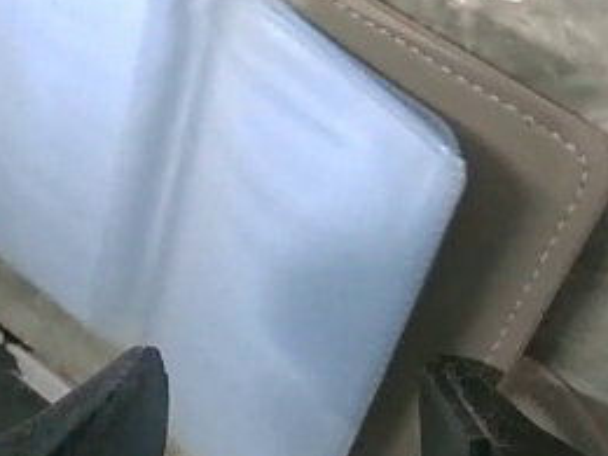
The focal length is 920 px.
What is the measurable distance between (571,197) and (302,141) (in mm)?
45

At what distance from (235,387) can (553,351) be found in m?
0.063

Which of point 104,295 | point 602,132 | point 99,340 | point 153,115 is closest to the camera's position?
point 602,132

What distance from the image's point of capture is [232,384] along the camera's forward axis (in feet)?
0.587

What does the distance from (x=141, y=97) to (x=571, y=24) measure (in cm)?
8.4

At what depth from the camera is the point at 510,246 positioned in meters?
0.141

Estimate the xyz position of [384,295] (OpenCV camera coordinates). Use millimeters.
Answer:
(13, 11, 143)

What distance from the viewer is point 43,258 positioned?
216mm

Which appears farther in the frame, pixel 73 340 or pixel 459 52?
pixel 73 340

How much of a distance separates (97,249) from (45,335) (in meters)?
0.062

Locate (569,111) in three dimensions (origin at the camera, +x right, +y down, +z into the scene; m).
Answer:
(0.039, -0.017, 0.135)

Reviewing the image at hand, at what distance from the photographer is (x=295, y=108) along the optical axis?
153mm

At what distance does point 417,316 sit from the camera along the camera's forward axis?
0.157 metres

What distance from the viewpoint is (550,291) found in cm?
14.0

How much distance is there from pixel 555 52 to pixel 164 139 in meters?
0.078

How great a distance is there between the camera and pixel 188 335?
0.618ft

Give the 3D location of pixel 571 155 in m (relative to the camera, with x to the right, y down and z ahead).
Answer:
(0.038, -0.010, 0.132)

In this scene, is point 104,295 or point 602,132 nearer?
point 602,132

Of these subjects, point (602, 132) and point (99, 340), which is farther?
point (99, 340)

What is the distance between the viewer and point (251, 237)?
166 millimetres

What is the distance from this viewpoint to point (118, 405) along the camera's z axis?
0.396ft

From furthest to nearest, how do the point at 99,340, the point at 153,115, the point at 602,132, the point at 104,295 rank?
the point at 99,340, the point at 104,295, the point at 153,115, the point at 602,132

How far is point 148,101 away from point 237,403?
61 millimetres
